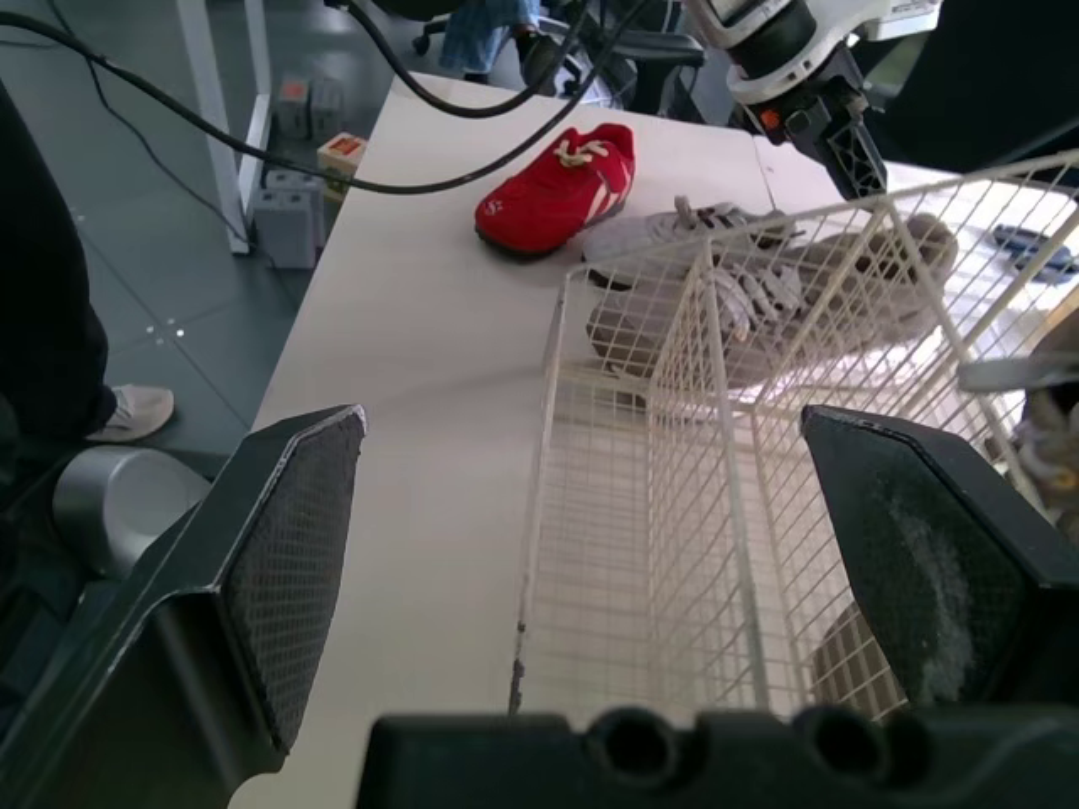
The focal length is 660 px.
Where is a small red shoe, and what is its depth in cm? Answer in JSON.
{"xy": [575, 186], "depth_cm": 51.0}
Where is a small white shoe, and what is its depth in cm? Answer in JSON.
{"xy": [144, 408], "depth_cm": 114.5}
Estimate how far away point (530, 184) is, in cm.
51.2
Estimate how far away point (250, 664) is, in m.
0.06
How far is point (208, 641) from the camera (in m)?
0.06
